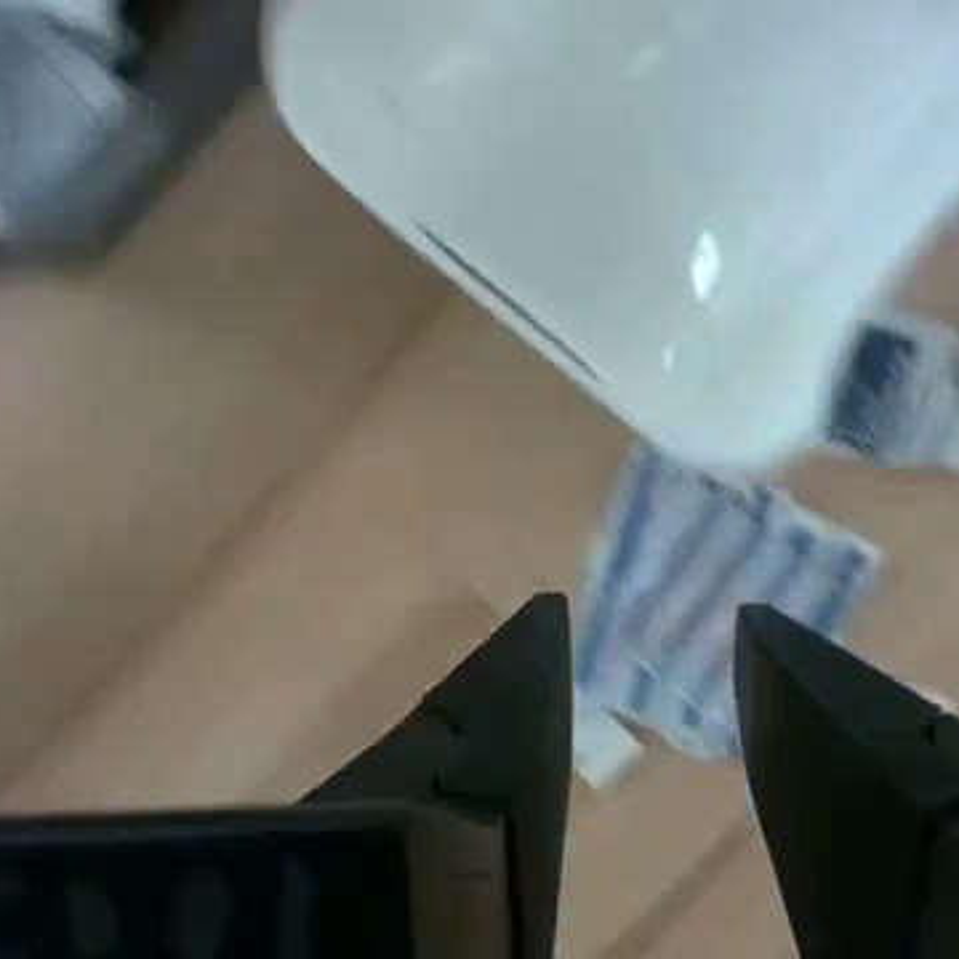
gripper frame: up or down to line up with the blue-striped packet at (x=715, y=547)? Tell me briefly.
Move down.

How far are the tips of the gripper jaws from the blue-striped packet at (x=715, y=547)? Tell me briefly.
That's about 16.9 cm.

